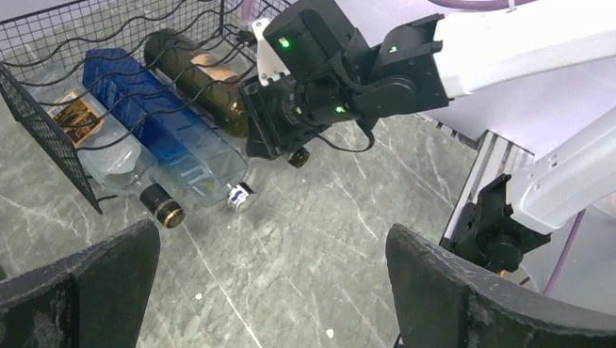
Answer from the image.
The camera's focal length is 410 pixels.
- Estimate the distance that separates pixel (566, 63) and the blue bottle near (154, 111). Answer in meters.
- about 0.436 m
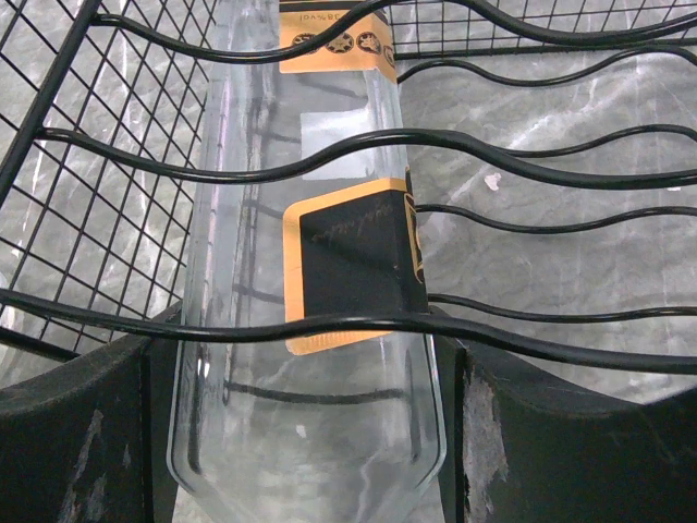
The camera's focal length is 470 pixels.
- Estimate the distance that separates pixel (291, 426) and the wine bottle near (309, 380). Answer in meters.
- about 0.012 m
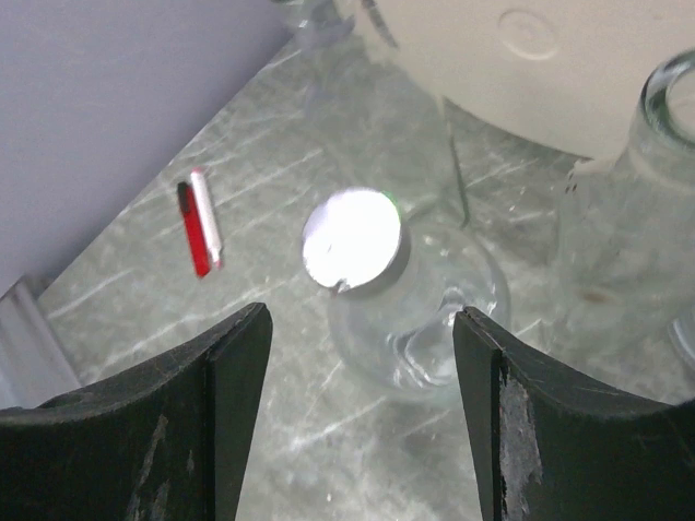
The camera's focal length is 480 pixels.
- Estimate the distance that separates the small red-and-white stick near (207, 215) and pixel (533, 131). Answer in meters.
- about 0.300 m
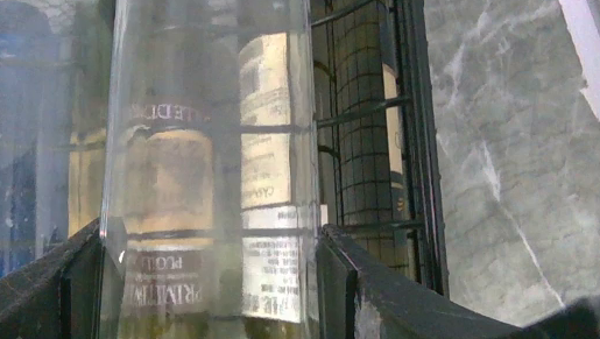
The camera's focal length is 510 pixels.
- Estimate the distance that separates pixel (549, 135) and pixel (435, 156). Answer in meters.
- about 0.147 m
